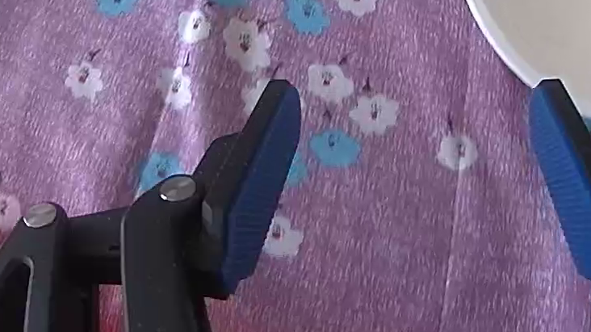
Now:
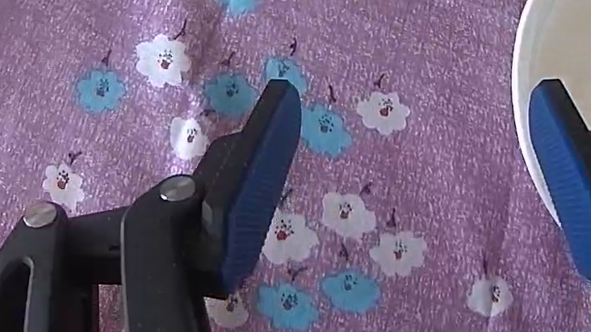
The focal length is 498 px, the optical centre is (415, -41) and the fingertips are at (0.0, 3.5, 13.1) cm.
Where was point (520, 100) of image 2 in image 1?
out of view
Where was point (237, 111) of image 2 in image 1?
[235, 3]
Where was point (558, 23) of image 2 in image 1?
out of view
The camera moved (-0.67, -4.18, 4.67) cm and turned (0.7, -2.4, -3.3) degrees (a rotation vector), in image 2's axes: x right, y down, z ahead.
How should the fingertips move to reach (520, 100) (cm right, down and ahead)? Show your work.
In image 1: out of view, so can't triangulate
Estimated depth ≈ 15.4 cm
Right of the camera ≈ 3.4 cm
Down from the camera ≈ 4.6 cm
From the fingertips = (right, down, depth) - fingertips = (3.4, 4.6, 15.4) - (0.0, 3.5, 13.1) = (3.4, 1.1, 2.3) cm
Between the fingers? no
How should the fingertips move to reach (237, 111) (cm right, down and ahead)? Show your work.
In image 1: (235, 3)
Lens distortion: too large to triangulate
Estimated depth ≈ 18.5 cm
Right of the camera ≈ -7.2 cm
Down from the camera ≈ 6.1 cm
From the fingertips = (right, down, depth) - fingertips = (-7.2, 6.1, 18.5) - (0.0, 3.5, 13.1) = (-7.2, 2.6, 5.4) cm
Between the fingers? no
